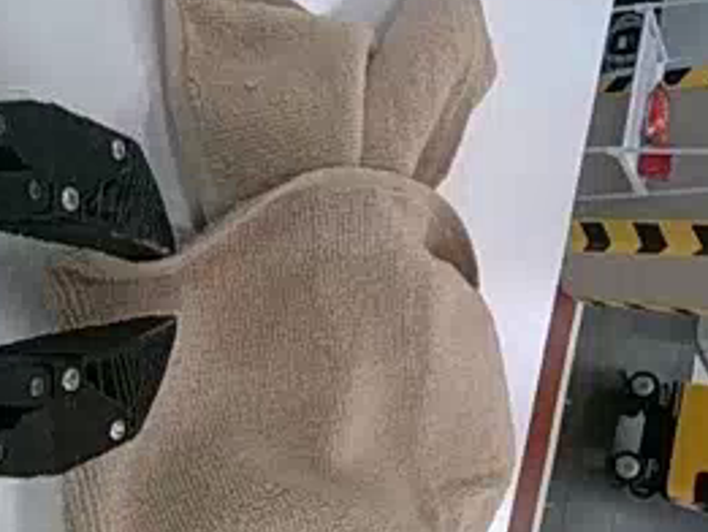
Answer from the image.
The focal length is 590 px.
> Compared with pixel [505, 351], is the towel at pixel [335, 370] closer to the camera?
Yes.
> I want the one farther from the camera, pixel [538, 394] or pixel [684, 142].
Probably pixel [538, 394].
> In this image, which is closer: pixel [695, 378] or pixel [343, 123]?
Pixel [343, 123], by the look of it.
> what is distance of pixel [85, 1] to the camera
That's 0.218 m.
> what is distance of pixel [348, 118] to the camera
About 0.244 m from the camera.
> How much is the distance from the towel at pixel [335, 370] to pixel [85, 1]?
Straight line: 0.166 m.
